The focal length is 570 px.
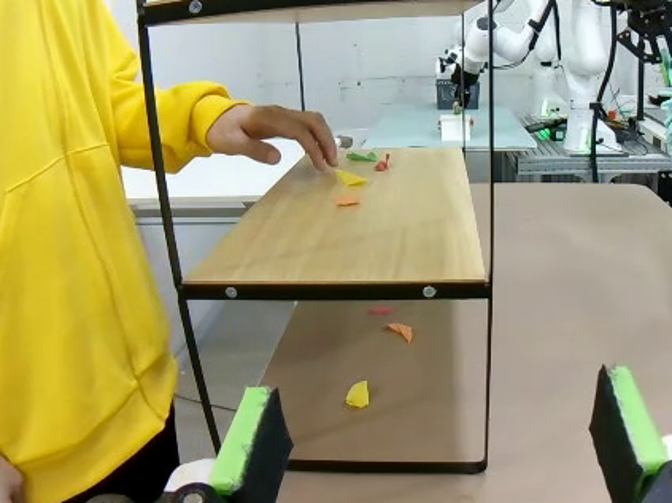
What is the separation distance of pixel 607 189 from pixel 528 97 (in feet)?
7.555

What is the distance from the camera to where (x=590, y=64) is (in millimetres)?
1778

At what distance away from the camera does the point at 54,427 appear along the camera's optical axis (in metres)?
0.457

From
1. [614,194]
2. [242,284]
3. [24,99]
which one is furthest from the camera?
[614,194]

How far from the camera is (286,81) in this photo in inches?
132.55

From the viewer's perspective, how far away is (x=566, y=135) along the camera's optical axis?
2145mm

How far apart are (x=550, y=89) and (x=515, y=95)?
529mm

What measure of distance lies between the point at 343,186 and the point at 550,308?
0.273 m

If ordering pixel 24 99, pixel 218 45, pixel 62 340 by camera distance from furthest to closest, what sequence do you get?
pixel 218 45, pixel 62 340, pixel 24 99

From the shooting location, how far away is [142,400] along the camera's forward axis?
0.567 m

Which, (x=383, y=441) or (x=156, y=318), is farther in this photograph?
(x=156, y=318)

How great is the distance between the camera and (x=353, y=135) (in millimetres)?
2702

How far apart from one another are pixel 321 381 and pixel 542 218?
53.7 cm

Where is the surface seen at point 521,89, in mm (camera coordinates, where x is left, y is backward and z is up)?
(-1067, -3113, 946)

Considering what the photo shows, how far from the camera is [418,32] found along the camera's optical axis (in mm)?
3384

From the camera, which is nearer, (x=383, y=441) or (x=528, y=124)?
(x=383, y=441)

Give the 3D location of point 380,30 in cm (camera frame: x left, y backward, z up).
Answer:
(-25.8, -341.9, 138.9)

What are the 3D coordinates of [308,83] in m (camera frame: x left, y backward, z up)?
(0.190, -3.621, 1.091)

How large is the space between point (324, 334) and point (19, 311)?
31.8 cm

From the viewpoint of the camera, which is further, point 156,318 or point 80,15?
point 156,318

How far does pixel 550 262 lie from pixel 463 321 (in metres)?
0.203

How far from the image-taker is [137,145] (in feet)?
1.992

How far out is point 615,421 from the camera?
115 millimetres
